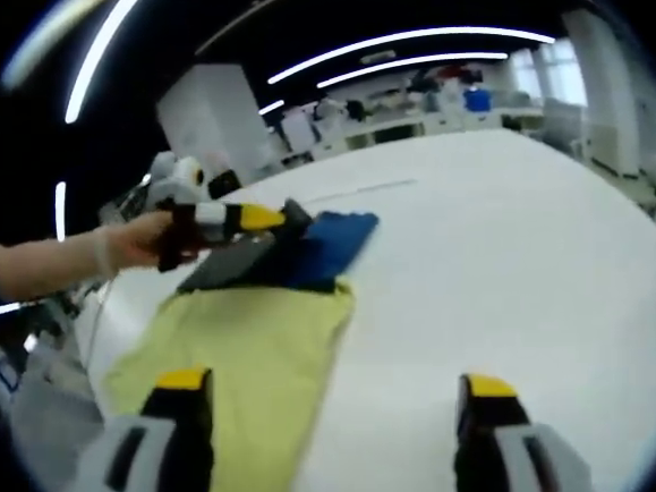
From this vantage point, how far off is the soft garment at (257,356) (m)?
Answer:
0.189 metres
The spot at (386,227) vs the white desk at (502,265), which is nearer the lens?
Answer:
the white desk at (502,265)
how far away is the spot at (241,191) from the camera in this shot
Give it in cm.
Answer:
124.6 centimetres
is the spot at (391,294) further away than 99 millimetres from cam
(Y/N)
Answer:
Y
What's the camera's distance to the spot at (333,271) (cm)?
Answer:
24.6 centimetres
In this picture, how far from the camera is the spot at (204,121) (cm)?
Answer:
235.2 centimetres
